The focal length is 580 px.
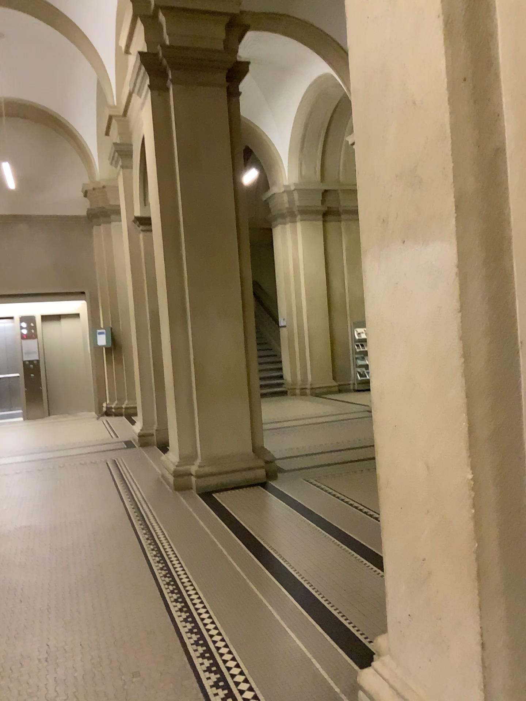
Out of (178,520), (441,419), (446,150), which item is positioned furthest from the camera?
(178,520)

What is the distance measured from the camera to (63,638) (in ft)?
9.59

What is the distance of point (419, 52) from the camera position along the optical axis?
1.68 m

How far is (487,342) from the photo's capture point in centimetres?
161

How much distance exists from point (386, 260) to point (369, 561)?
238 centimetres

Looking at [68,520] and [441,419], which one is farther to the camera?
[68,520]

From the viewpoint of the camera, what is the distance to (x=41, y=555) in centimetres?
405

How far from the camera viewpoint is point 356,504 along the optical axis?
4.72m

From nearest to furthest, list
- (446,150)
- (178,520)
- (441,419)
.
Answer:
1. (446,150)
2. (441,419)
3. (178,520)

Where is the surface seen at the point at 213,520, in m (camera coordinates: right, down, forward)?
(-0.38, 1.40, 4.61)

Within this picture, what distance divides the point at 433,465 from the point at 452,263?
2.02 ft

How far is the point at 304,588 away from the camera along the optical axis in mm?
3295

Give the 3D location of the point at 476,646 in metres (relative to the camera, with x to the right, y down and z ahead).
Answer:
(0.62, 0.87, 1.68)

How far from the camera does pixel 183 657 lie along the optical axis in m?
2.69

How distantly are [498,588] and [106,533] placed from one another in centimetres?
342

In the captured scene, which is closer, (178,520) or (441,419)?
(441,419)

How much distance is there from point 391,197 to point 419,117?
258mm

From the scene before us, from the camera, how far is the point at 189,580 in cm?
351

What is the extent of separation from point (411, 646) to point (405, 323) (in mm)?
1089

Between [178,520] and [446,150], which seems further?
[178,520]

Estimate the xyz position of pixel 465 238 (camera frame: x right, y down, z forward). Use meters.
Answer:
(0.57, -0.29, 1.62)

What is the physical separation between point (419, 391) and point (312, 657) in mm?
1516

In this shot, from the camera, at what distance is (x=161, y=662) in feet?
8.73
